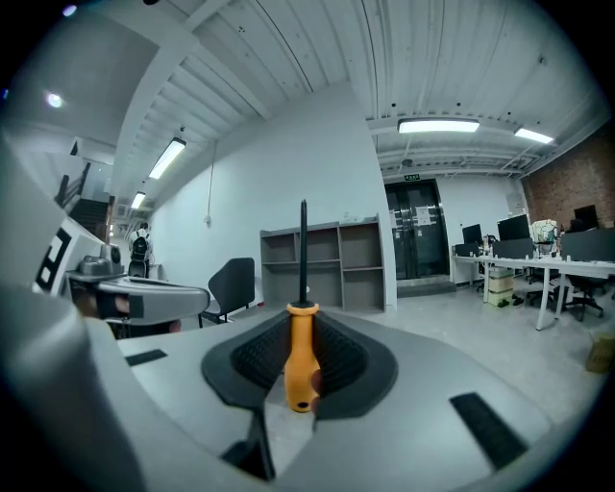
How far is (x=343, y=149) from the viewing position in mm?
1042

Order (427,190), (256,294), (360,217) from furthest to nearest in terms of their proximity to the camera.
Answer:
(427,190) → (256,294) → (360,217)

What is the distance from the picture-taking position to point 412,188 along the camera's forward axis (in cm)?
302.8

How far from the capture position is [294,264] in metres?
1.159

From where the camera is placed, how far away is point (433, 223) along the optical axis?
9.192 ft

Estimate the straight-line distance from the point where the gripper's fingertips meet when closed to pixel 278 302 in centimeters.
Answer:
118.0

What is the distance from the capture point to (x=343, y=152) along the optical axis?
3.413 ft

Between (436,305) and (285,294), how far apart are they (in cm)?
266.4

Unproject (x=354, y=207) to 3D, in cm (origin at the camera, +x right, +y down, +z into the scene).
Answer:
(33.4, -25.5, 99.8)

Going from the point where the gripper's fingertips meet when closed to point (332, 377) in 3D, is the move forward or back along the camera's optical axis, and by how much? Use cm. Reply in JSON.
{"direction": "back", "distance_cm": 3.5}

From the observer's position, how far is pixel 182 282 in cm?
195.3

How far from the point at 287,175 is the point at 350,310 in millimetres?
1192

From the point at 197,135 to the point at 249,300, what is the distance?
2.453m

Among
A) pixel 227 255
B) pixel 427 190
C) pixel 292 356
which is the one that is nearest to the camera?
pixel 292 356

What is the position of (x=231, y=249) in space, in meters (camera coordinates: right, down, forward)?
(-0.824, 0.074, 1.462)

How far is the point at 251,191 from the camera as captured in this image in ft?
4.544

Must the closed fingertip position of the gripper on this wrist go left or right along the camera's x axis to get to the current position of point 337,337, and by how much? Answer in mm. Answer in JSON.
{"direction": "right", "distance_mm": 24}

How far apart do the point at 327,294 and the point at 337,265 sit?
0.233 meters

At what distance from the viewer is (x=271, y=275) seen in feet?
3.940

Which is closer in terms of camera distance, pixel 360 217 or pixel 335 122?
pixel 360 217

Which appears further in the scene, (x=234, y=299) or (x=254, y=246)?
(x=254, y=246)

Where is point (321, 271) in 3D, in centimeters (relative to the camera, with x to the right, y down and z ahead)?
(10.5, 21.7, 107.3)

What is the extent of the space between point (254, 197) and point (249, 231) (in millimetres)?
339

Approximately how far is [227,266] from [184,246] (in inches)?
69.33

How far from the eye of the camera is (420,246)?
2927mm

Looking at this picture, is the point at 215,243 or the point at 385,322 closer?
the point at 385,322

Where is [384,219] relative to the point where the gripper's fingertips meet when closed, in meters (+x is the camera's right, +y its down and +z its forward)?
(0.534, -0.210, 0.809)
